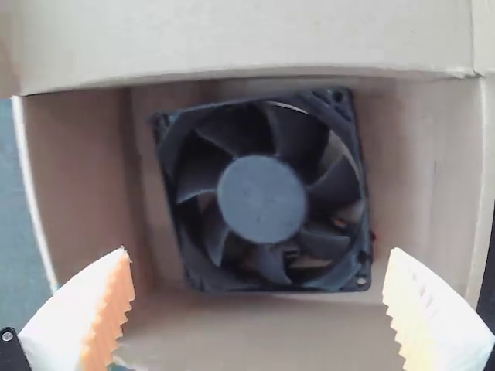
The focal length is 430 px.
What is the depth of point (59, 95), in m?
0.172
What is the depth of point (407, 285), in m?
0.115
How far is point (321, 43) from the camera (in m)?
0.109
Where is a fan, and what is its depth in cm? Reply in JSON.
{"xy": [263, 198], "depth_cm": 19.3}
